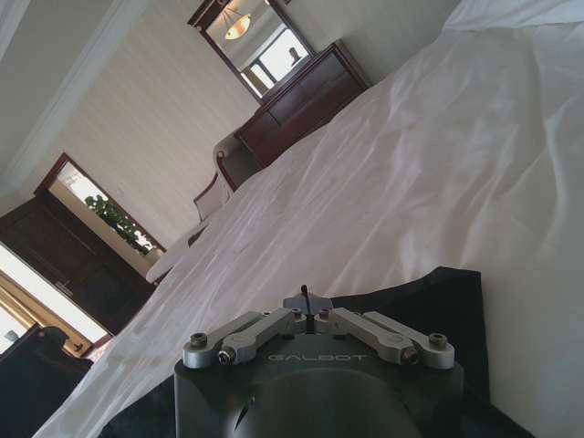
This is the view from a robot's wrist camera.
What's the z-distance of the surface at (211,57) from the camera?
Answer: Approximately 3386 mm.
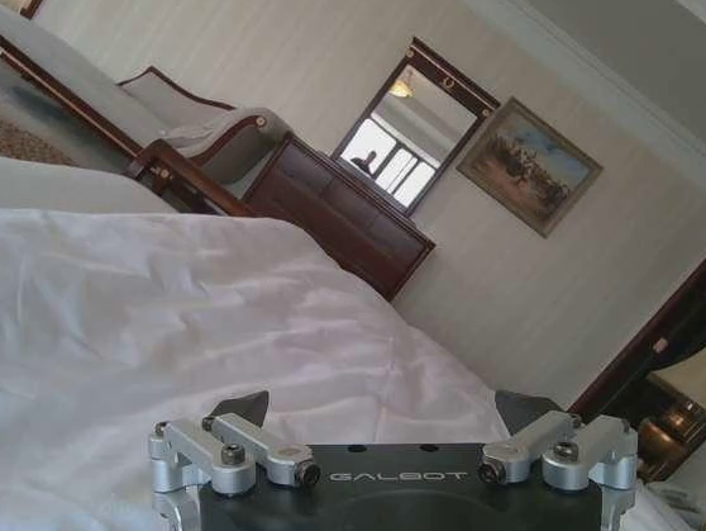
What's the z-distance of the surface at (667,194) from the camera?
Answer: Approximately 3407 mm.
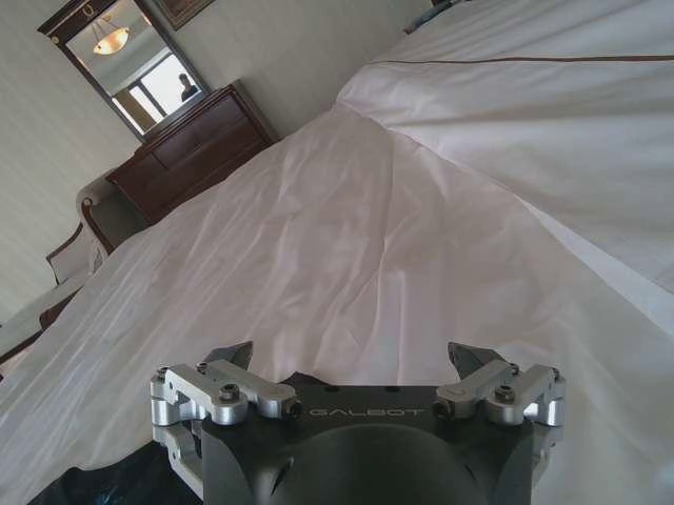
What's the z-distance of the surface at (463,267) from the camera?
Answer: Approximately 404 mm.
